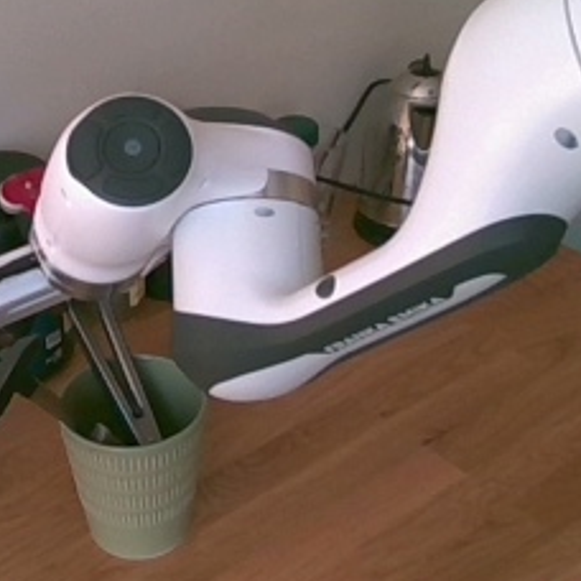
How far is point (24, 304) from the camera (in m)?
0.757
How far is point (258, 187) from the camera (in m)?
0.619
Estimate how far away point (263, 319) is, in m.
0.590
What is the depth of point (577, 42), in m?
0.457
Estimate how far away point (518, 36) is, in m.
0.467
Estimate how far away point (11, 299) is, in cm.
72.2
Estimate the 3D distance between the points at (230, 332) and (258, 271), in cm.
4.1
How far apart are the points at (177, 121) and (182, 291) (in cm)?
10.9
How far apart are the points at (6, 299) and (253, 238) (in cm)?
20.2
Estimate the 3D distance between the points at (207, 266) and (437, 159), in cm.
16.6
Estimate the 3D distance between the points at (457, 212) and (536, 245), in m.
0.043
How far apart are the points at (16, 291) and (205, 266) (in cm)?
16.7
